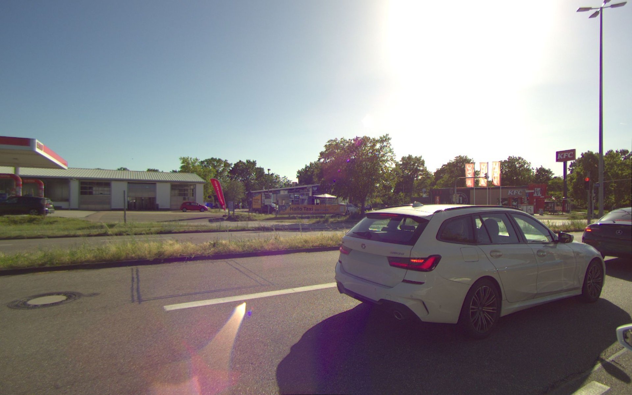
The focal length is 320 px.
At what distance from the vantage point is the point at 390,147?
32.5 metres

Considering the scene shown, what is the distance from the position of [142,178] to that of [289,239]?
48.2m

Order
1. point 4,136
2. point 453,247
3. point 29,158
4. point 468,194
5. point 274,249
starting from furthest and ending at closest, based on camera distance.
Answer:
1. point 468,194
2. point 29,158
3. point 4,136
4. point 274,249
5. point 453,247

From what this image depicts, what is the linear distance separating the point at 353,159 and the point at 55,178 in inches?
1647

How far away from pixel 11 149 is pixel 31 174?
20.4 m

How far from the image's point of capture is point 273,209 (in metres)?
37.6

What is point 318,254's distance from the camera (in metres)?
8.89

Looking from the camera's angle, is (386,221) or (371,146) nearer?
(386,221)

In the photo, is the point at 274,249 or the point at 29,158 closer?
the point at 274,249

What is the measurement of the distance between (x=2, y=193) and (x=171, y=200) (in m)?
25.5

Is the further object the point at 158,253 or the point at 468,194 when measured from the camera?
the point at 468,194

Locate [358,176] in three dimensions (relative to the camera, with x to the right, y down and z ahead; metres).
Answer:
(4.30, -2.43, 34.81)

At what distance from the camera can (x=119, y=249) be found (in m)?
7.48

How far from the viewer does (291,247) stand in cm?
950

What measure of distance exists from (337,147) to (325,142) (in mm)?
4380

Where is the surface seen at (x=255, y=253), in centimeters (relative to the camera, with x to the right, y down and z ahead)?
(-170, 139, 879)

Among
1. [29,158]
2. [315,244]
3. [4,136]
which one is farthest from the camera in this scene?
[29,158]

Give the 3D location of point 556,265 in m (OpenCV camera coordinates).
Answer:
(3.28, 0.86, 4.46)

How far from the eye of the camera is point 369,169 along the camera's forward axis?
33.3 meters

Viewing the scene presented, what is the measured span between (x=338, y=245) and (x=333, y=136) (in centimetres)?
2777

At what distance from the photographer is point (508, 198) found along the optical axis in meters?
73.2

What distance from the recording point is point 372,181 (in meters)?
32.3

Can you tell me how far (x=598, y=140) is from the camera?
2179 centimetres
